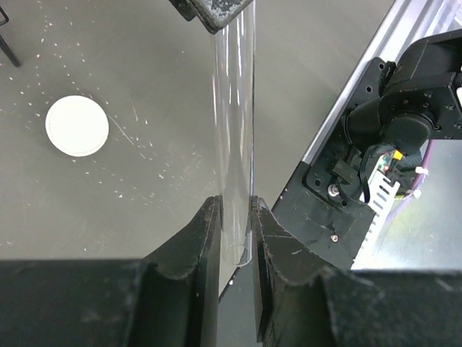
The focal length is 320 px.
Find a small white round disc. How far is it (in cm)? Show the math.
Location: (77, 124)
Edge pixels: (56, 146), (98, 104)
Apparent size = √((98 - 56)² + (146 - 104)²) = 59 px
Actual size ≈ 5.2 cm
Depth = focal length · actual size / apparent size = 320 · 5.2 / 59 = 28.2 cm
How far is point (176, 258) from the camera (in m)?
0.079
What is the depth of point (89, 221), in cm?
28.5
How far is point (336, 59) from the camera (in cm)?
39.6
